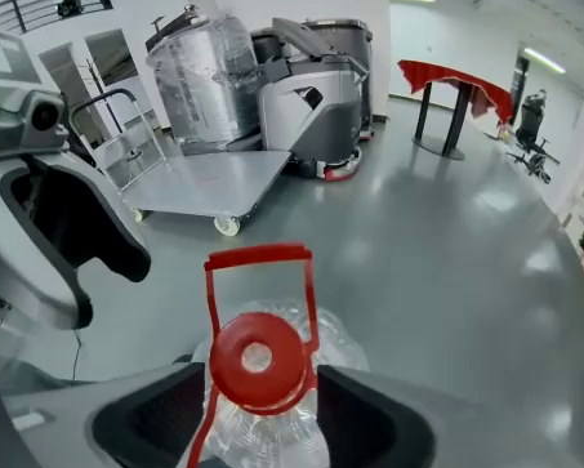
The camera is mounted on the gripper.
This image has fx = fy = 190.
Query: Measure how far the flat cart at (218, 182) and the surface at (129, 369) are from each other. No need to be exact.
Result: 954 millimeters
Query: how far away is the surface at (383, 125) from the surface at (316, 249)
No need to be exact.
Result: 2117 millimeters
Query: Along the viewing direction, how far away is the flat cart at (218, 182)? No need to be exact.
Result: 978 millimeters
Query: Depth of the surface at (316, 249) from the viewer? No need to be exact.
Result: 851 millimeters
